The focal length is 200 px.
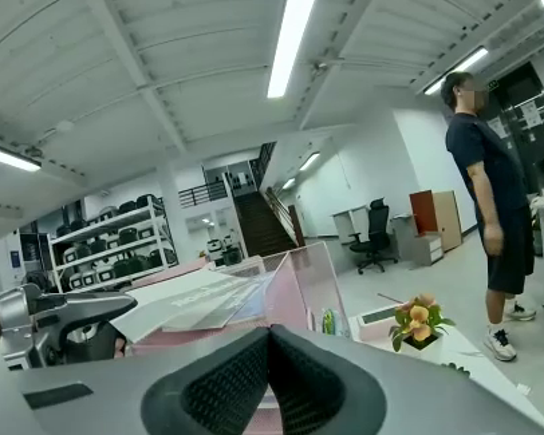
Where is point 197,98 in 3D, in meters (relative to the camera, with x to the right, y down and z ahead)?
(-0.903, -1.460, 2.193)

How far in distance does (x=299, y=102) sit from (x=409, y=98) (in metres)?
1.968

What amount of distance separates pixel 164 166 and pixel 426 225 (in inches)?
163.55

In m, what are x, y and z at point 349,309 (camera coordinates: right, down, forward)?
(0.859, 1.026, 2.039)

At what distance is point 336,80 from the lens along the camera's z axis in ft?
8.206

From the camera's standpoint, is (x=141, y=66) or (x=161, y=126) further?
(x=161, y=126)

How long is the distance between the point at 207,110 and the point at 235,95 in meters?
0.435

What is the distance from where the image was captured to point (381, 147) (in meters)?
3.157

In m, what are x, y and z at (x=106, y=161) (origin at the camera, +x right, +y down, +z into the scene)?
(-2.605, -0.908, 2.618)

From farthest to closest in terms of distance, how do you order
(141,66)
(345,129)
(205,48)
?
(345,129), (205,48), (141,66)

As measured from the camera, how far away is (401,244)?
2.803 m

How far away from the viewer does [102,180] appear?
9.094 feet

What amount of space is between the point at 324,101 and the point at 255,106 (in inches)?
45.24

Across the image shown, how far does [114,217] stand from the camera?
245.6cm

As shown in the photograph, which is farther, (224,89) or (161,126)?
(161,126)

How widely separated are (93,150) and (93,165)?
1.486ft

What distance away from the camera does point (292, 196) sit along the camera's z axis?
18.923 ft

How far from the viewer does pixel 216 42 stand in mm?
1490

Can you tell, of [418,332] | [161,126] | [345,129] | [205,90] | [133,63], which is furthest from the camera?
[345,129]

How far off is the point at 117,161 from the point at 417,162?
4745 millimetres

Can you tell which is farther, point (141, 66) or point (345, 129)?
point (345, 129)

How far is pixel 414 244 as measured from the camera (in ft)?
8.393

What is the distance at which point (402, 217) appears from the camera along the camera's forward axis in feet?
8.847
